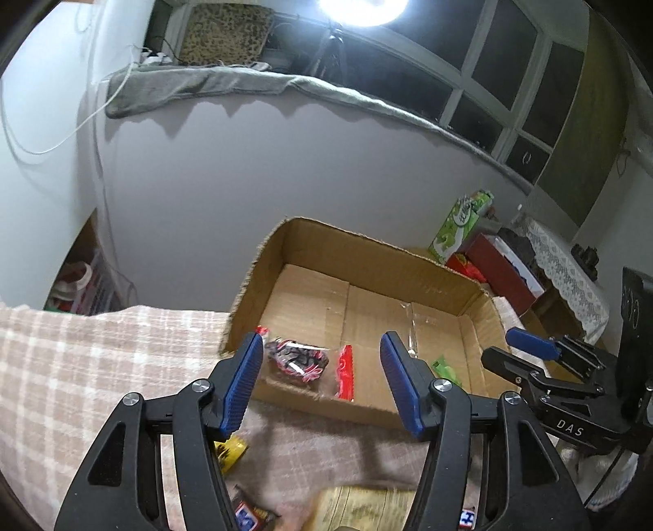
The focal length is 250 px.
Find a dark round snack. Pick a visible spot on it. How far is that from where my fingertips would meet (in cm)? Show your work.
Where the fingertips would meet: at (321, 337), depth ~ 13.1 cm
Dark round snack: at (295, 361), depth ~ 17.0 cm
Forward = object depth - fingertip depth = 17.0 - 13.1 = 3.9 cm
Right of the fingertips ~ -1.8 cm
Down from the fingertips ~ 2.9 cm
Distance = sqrt(forward**2 + right**2 + down**2) = sqrt(3.9**2 + (-1.8)**2 + 2.9**2) = 5.2 cm
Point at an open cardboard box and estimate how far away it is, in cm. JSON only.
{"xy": [367, 244], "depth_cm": 26.2}
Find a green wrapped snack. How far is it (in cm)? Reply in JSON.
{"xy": [447, 369], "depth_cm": 22.6}
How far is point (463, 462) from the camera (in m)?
0.042
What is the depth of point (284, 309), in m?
0.239
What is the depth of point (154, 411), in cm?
6.1
